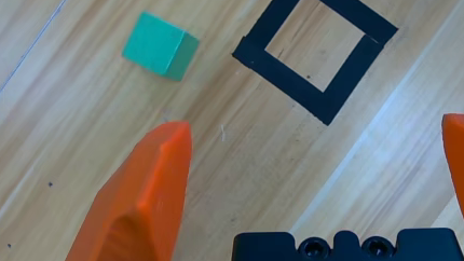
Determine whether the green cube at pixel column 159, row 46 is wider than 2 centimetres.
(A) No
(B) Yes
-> (B)
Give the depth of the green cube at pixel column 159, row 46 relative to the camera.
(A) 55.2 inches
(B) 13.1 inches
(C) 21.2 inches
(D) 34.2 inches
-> (B)
